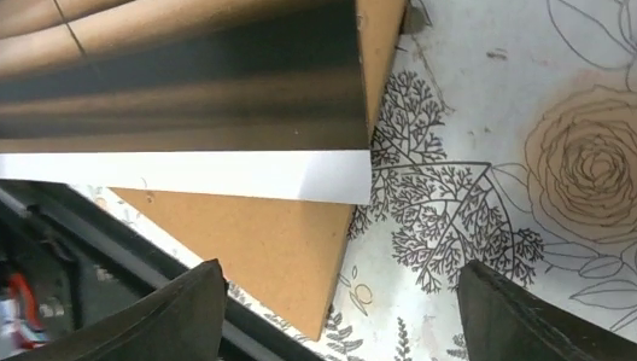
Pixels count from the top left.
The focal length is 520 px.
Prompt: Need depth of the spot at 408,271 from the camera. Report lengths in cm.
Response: Roughly 16.9 centimetres from the viewpoint.

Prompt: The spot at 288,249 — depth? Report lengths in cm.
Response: I'd estimate 19.7 centimetres.

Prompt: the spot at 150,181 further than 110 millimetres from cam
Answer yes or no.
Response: yes

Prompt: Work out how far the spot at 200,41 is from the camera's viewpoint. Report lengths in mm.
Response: I'd estimate 204 millimetres.

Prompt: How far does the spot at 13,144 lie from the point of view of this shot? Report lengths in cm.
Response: Depth: 33.6 centimetres.

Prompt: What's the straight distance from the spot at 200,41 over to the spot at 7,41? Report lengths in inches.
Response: I'd say 6.8 inches.

